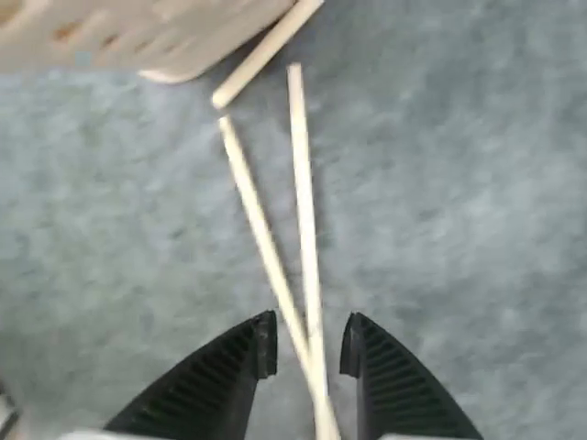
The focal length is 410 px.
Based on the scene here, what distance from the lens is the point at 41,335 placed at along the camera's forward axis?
193 millimetres

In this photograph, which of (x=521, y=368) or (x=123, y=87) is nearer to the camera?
(x=123, y=87)

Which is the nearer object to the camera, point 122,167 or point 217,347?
point 217,347

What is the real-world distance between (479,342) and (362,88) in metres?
0.120

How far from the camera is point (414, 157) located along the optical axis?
0.148 metres

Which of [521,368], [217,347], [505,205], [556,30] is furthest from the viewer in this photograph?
[521,368]

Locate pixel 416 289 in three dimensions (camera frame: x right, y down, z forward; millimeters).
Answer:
(48, 28, 170)

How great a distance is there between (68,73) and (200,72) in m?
0.047

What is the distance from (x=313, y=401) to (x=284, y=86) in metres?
0.146

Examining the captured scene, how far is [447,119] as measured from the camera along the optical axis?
0.142 metres

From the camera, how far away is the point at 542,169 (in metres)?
0.148

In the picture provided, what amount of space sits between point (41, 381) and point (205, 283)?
0.355 feet

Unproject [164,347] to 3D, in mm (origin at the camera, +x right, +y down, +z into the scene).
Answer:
(-63, 59, 192)

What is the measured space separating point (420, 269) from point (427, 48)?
0.082 metres

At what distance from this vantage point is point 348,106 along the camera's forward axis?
14.1 cm

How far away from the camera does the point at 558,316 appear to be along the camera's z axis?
0.174 meters

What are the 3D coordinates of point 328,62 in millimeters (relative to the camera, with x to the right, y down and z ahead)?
(9, -52, 135)

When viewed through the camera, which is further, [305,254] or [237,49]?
[305,254]

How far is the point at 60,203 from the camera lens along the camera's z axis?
16.4 cm

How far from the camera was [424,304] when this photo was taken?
0.173 m

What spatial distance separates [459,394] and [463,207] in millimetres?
96

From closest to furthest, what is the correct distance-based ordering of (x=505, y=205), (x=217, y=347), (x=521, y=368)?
1. (x=217, y=347)
2. (x=505, y=205)
3. (x=521, y=368)

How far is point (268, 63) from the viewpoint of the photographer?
13.7cm
